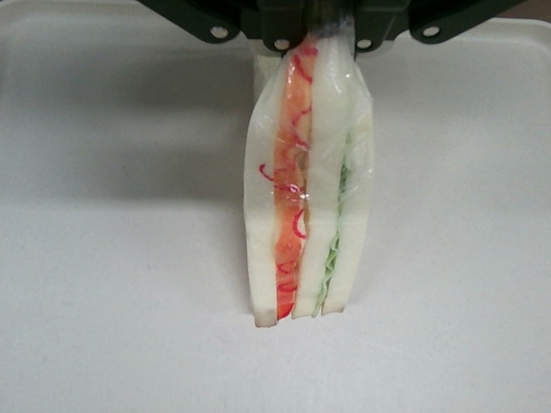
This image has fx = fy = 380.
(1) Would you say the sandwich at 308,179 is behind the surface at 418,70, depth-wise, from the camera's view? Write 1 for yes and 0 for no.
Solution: 0
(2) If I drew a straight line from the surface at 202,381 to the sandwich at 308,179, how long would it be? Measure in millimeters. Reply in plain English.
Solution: Just about 128 mm.
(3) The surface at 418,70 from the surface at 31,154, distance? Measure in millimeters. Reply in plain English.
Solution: About 241 mm.
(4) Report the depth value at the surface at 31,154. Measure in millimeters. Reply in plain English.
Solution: Maybe 217 mm.
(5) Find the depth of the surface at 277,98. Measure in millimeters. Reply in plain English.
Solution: 128 mm.
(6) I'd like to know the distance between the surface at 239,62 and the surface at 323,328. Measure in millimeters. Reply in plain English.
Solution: About 167 mm apart.
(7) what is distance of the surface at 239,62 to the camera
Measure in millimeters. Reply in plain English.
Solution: I'd say 234 mm.
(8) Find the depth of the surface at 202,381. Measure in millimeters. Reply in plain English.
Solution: 200 mm, roughly.
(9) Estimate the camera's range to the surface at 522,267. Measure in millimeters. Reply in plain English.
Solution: 219 mm.
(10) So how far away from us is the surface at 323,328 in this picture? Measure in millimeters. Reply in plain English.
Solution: That's 208 mm.
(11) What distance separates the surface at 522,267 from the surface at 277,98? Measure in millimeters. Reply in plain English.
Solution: Somewhere around 186 mm.
